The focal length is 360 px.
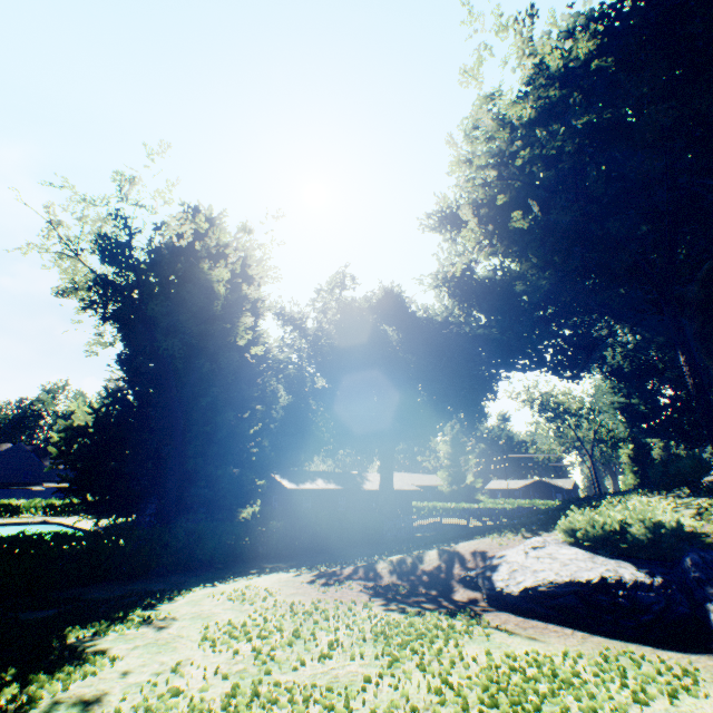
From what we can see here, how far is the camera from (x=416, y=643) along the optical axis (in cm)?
623

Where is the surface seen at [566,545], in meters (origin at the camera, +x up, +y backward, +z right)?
(-4.84, -9.13, 5.38)

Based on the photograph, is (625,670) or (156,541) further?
(156,541)

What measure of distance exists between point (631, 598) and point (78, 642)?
10022 mm

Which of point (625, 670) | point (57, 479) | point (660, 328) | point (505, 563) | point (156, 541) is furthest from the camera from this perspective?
point (57, 479)

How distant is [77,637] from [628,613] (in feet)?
32.8

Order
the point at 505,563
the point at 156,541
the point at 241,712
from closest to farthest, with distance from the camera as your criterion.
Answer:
the point at 241,712 → the point at 505,563 → the point at 156,541

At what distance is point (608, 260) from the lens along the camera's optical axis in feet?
64.3

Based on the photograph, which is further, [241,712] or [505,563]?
[505,563]

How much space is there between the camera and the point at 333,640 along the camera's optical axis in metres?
6.32

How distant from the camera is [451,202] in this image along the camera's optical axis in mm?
32094

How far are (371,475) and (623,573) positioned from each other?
1860 inches

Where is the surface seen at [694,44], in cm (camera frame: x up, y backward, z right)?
(1255, -1431, 1357)

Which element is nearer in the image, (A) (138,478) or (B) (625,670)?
(B) (625,670)

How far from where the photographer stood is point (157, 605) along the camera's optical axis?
863cm

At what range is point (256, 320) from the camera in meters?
29.3

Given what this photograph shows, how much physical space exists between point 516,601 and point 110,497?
67.0ft

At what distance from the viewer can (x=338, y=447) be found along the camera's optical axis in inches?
1618

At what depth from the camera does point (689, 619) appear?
6.59m

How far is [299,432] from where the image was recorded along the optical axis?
129 feet

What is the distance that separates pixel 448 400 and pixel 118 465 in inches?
1224

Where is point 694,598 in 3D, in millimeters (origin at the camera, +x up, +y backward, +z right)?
(-4705, -6922, 6565)

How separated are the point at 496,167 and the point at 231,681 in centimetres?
2984
